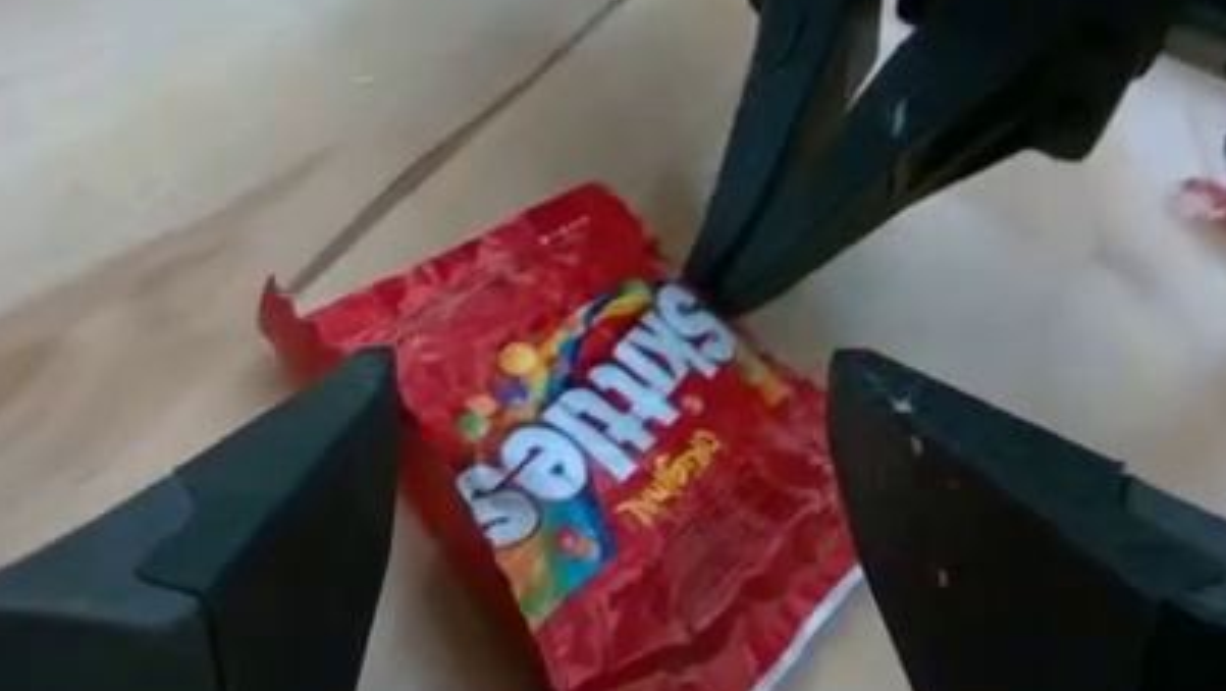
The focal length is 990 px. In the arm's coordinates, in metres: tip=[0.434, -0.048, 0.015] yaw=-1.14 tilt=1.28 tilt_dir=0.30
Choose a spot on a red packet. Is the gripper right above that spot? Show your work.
Red packet: at (619, 469)
Where the gripper would land: (550, 483)
Offset right in the picture ≈ 0.010 m
Offset up in the picture ≈ 0.004 m
Picture right, in the arm's axes = (cos(yaw), sin(yaw)) = (cos(-1.14), sin(-1.14)) = (0.418, -0.909)
Picture up, in the arm's axes = (-sin(yaw), cos(yaw)) = (0.909, 0.418)
Move = offset right × picture right + offset up × picture up = 0.010 × (0.418, -0.909) + 0.004 × (0.909, 0.418) = (0.008, -0.007) m
Target = tip + move = (0.434, -0.048) + (0.008, -0.007) = (0.442, -0.055) m
Distance to move = √(0.008² + (-0.007)²) = 0.011 m
Lined up (within 0.02 m)? 0.011 < 0.02, so yes
